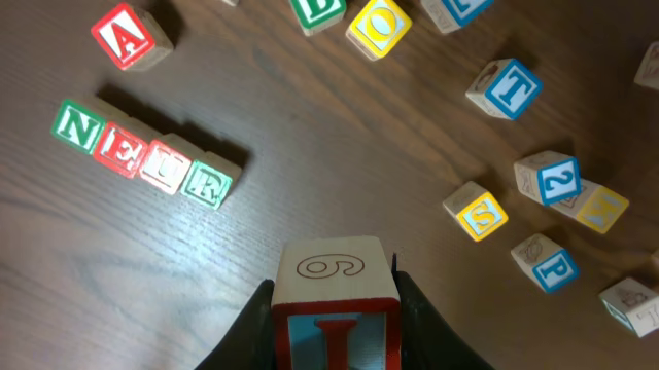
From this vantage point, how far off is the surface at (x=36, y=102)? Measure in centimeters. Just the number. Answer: 24.5
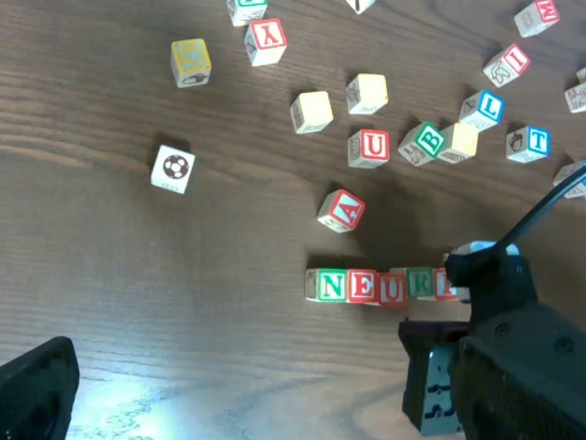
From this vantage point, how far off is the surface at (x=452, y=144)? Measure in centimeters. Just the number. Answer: 42.8
